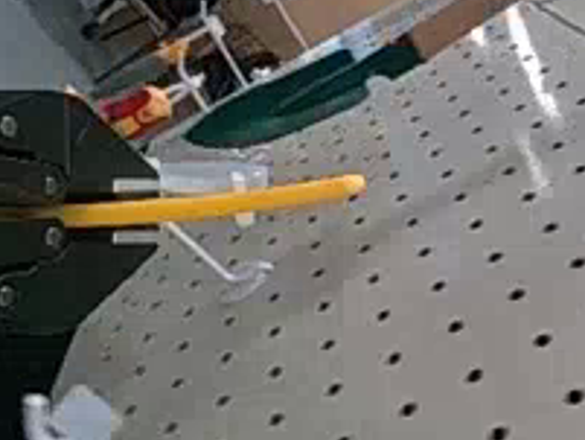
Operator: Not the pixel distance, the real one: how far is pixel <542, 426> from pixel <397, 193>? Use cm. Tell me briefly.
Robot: distance from pixel <542, 426> to pixel <397, 193> is roughly 18.7 centimeters
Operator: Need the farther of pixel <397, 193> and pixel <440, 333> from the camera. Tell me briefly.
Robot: Measured from the camera, the farther of pixel <397, 193> and pixel <440, 333> is pixel <397, 193>.
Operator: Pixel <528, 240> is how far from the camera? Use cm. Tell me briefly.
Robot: Pixel <528, 240> lies at roughly 27.5 centimeters from the camera.
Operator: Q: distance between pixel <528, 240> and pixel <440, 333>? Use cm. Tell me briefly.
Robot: The segment joining pixel <528, 240> and pixel <440, 333> has a length of 6.0 centimeters.
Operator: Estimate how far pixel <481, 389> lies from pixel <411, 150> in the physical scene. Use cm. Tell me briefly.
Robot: The vector from pixel <411, 150> to pixel <481, 389> has a length of 20.2 centimeters.
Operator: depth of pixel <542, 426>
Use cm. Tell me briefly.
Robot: Measured from the camera, pixel <542, 426> is 20.2 centimeters away.
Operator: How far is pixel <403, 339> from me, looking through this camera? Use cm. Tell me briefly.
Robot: The range from the camera to pixel <403, 339> is 27.3 centimeters.
